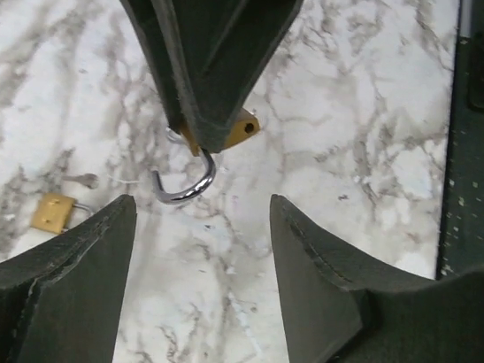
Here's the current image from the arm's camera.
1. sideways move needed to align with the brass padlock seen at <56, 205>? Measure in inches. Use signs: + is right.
-5.9
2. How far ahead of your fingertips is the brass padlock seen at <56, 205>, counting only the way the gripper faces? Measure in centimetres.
11.9
